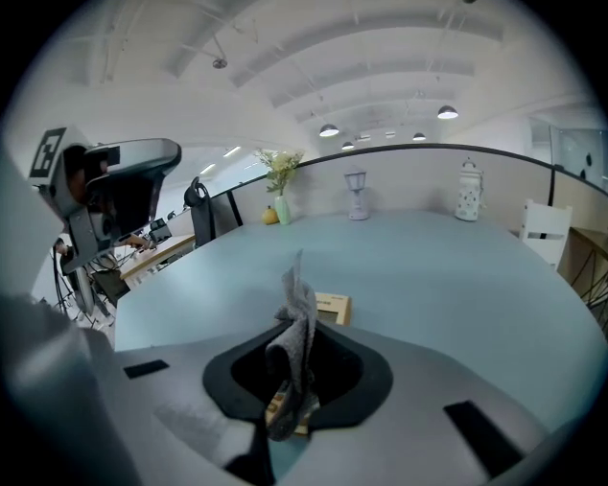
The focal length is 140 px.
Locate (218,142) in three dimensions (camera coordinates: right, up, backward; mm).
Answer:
(-1783, 2107, -2412)

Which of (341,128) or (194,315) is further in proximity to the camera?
(341,128)

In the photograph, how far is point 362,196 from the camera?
0.482m

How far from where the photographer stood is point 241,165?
485.7 centimetres

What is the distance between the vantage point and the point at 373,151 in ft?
1.547

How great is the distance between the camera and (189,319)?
199 millimetres

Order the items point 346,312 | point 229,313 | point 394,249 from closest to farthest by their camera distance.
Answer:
point 346,312 < point 229,313 < point 394,249

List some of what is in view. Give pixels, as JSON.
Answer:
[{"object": "grey cloth", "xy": [298, 319]}]

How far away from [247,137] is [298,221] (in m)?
3.650

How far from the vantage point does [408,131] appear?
3.706 m

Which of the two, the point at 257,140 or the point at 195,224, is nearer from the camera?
the point at 195,224

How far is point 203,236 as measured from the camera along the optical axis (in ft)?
2.794

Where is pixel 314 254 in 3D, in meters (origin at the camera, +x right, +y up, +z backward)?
(0.023, -0.027, -0.335)

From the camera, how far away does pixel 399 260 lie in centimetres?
24.2

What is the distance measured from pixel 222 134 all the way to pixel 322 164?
10.632 feet

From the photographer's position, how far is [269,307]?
206 mm

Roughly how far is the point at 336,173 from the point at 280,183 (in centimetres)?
23.7

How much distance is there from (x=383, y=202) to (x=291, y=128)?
4.897 m
